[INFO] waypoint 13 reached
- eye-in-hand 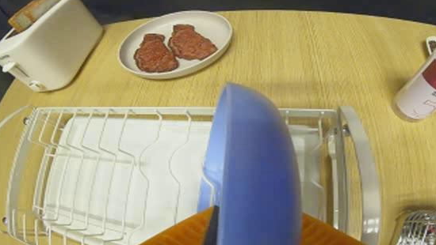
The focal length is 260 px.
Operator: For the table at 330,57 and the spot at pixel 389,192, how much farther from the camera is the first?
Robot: The table at 330,57 is more remote from the camera than the spot at pixel 389,192 by 9.6 cm.
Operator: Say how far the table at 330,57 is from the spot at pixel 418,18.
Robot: The straight-line distance between the table at 330,57 and the spot at pixel 418,18 is 32.3 cm.
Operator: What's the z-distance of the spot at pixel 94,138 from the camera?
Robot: By my estimate, the spot at pixel 94,138 is 35.3 cm from the camera.
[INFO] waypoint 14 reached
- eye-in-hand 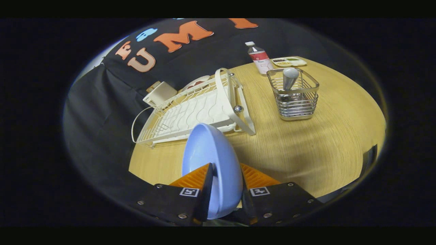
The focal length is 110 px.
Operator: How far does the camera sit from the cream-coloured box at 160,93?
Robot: In camera coordinates, the cream-coloured box at 160,93 has a depth of 55.9 cm.
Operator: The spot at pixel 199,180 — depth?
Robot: Measured from the camera, the spot at pixel 199,180 is 10.1 cm away.
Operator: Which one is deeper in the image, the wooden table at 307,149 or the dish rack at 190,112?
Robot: Between the dish rack at 190,112 and the wooden table at 307,149, the one lying at greater depth is the dish rack.
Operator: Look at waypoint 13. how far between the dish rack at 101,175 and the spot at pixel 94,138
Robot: The vector from the dish rack at 101,175 to the spot at pixel 94,138 has a length of 6.5 cm.
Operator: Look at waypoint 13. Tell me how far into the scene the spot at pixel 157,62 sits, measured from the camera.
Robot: The camera sees the spot at pixel 157,62 at a depth of 38.3 cm.
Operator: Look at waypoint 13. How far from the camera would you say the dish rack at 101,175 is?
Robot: The distance between the lens and the dish rack at 101,175 is 32.9 cm.
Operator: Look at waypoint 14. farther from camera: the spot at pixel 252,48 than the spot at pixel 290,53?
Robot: No
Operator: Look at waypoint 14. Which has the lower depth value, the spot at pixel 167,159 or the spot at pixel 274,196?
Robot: Of the spot at pixel 167,159 and the spot at pixel 274,196, the one in front from the camera's view is the spot at pixel 274,196.
